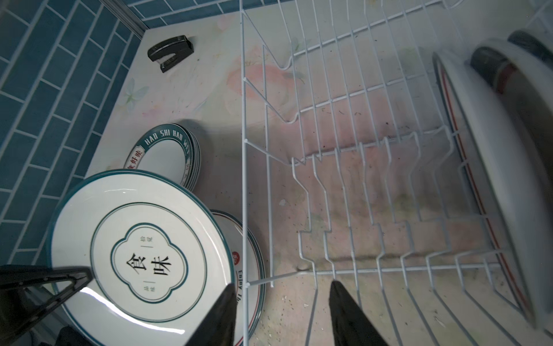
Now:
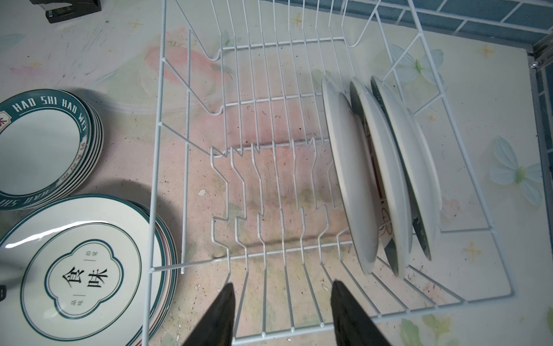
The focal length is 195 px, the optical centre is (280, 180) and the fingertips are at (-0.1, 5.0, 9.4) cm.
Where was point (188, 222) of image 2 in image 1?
[273, 233]
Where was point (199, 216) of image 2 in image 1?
[281, 227]
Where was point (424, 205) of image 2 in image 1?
out of view
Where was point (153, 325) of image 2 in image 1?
[249, 331]
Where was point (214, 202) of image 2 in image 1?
[295, 212]
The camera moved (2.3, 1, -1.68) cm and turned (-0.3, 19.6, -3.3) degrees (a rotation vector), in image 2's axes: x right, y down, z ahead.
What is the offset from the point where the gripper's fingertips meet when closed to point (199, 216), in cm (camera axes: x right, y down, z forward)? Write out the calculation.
Same point in image 1: (281, 227)
Lens distortion: small, but non-square pixels can throw off triangulation
Estimated depth ≈ 30.2 cm
Right of the camera ≈ -12.7 cm
Down from the camera ≈ 5.2 cm
From the fingertips = (right, down, depth) − fingertips = (-12.7, 5.2, 30.2) − (-0.1, 5.0, 9.4) = (-12.6, 0.2, 20.8) cm
Is that point where the fingertips would close? no
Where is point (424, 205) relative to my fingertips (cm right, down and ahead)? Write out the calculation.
Same point in image 1: out of view, so can't triangulate
Estimated depth ≈ 14.7 cm
Right of the camera ≈ 10.9 cm
Down from the camera ≈ 1.7 cm
From the fingertips = (right, down, depth) − fingertips = (10.9, 1.7, 14.7) − (-0.1, 5.0, 9.4) = (11.0, -3.3, 5.3) cm
Is that point where the fingertips would close? no
